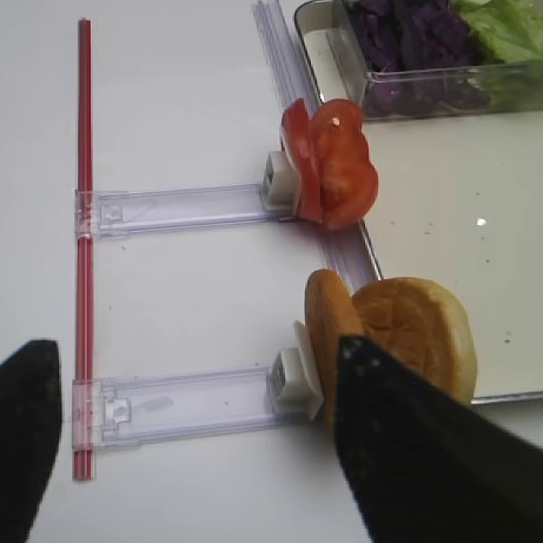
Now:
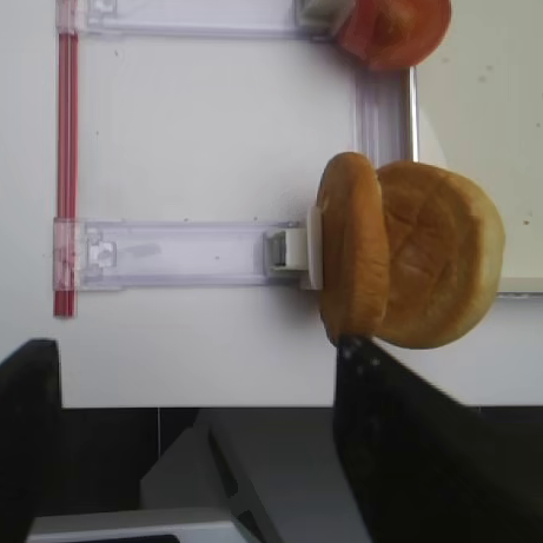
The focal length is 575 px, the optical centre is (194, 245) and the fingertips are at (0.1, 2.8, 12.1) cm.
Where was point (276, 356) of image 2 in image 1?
[299, 498]
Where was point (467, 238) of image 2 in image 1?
[434, 321]
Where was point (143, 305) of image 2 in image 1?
[159, 458]
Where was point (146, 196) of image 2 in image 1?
[155, 354]
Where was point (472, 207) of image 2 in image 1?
[429, 294]
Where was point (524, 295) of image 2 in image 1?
[523, 395]
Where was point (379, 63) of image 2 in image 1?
[334, 222]
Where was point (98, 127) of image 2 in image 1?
[111, 304]
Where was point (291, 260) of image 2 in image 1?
[289, 376]
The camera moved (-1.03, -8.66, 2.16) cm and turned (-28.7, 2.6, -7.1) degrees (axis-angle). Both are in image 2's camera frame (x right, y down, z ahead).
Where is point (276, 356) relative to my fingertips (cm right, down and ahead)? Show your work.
In image 1: (299, 498)
Lens distortion: small
Corrected for the turn = (299, 498) rotated by (28.7, -2.6, 7.1) degrees = (252, 204)
Shift in y = 204 - 356 = -152 px
Pixels from centre = 204 - 245 = -41 px
Depth = (focal length * move down - pixels from centre * move ahead) / shift = (575 * (-8.66) - (-41) * 2.16) / (-152) = (-4979.5 - (-88.56)) / (-152) = -4890.94 / (-152) = 32.2 cm
Right of the camera = (x - centre x) * depth / focal length = (276 - 194) * 32.2 / 575 = 4.6 cm
Down from the camera = (y - centre y) * depth / focal length = (356 - 245) * 32.2 / 575 = 6.2 cm
Offset = (right, down, depth) - fingertips = (4.6, 6.2, 32.2) - (0.1, 2.8, 12.1) = (4.5, 3.4, 20.1) cm
Would closing now pinch that exact spot? no
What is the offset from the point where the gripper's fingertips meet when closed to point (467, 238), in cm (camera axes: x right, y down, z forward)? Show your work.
In image 1: (434, 321)
Lens distortion: small
Corrected for the turn = (434, 321) rotated by (28.7, -2.6, 7.1) degrees = (421, 54)
Shift in y = 54 - 238 = -184 px
Pixels from centre = 54 - 245 = -191 px
Depth = (focal length * move down - pixels from centre * move ahead) / shift = (575 * (-8.66) - (-191) * 2.16) / (-184) = (-4979.5 - (-412.56)) / (-184) = -4566.94 / (-184) = 24.8 cm
Right of the camera: about 11.6 cm
Down from the camera: about -0.3 cm
Offset = (right, down, depth) - fingertips = (11.6, -0.3, 24.8) - (0.1, 2.8, 12.1) = (11.5, -3.1, 12.7) cm
Would closing now pinch that exact spot? no
